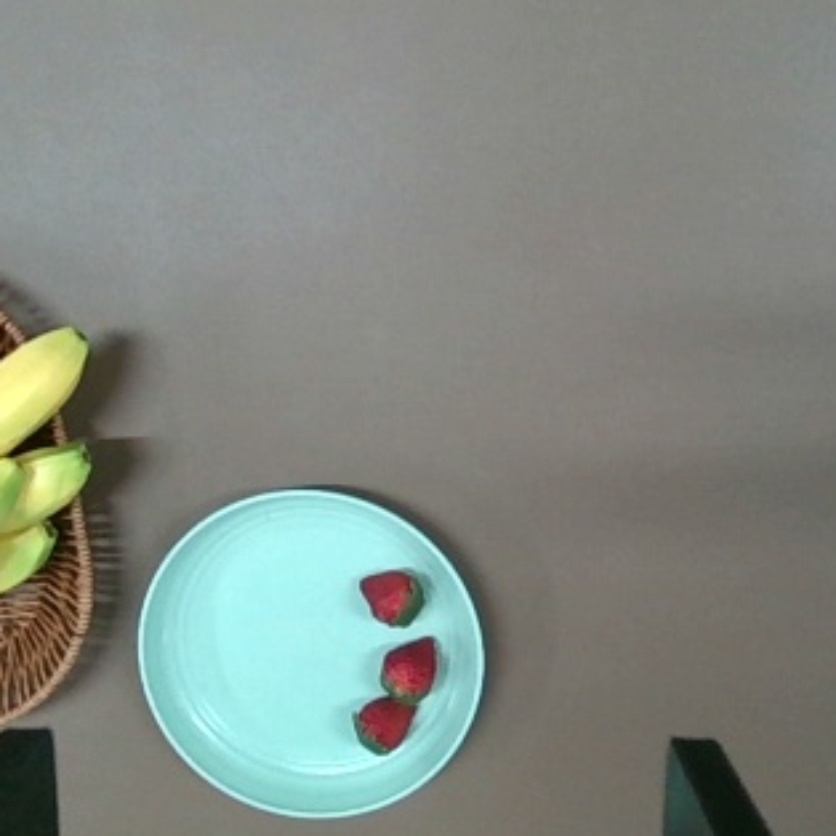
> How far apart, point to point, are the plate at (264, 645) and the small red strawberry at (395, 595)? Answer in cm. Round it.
9
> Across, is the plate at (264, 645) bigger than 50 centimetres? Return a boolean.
false
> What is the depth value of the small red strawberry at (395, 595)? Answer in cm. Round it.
58
